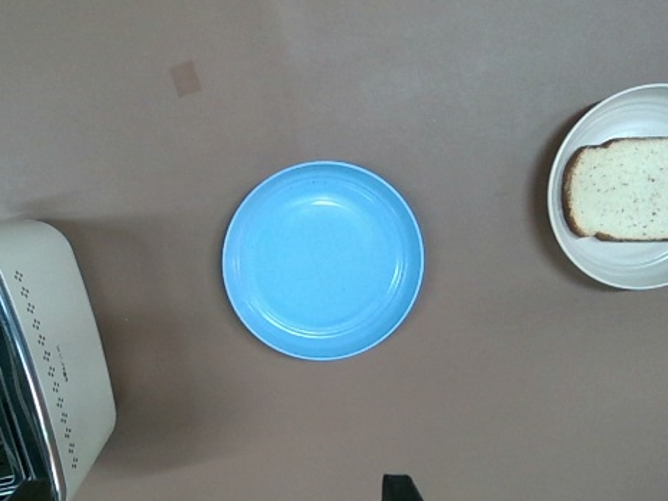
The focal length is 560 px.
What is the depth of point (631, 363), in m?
0.592
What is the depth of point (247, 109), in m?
0.551
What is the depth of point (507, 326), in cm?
58.6
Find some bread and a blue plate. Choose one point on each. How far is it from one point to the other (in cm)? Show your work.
Bread: pixel (629, 188), depth ≈ 54.1 cm
Blue plate: pixel (323, 250), depth ≈ 56.4 cm
Difference in the image plane ≈ 30.4 cm
Depth difference = 56.4 − 54.1 = 2.3 cm
Distance = √(difference in the image plane² + depth difference²) = √(30.4² + 2.3²) = 30.5 cm
